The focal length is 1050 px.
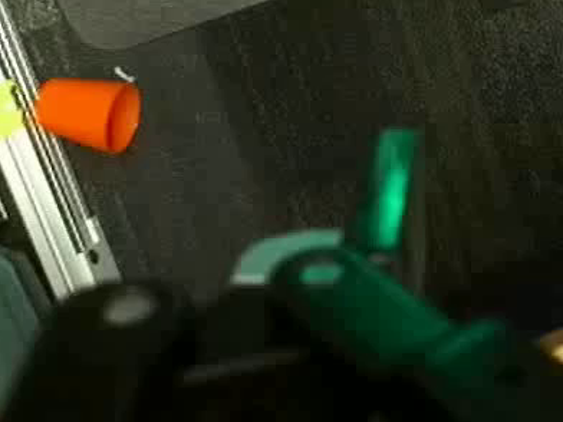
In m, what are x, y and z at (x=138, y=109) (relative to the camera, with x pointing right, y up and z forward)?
(-0.159, 0.119, 1.280)

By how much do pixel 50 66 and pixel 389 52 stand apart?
38.3cm

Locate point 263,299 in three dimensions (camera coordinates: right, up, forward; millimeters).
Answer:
(-1, -9, 118)

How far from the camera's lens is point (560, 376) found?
9.0 cm

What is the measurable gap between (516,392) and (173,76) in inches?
49.55

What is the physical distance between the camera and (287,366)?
116 mm

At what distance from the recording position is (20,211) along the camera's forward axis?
3.857 ft

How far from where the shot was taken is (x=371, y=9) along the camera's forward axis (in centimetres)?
127.5

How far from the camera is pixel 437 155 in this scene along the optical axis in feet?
4.262

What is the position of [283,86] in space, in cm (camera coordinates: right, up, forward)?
(0.4, 15.2, 130.9)

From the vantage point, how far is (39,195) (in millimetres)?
1179

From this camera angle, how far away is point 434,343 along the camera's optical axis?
97 millimetres

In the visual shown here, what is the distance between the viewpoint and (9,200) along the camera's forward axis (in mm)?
1179

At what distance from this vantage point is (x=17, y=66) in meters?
1.220
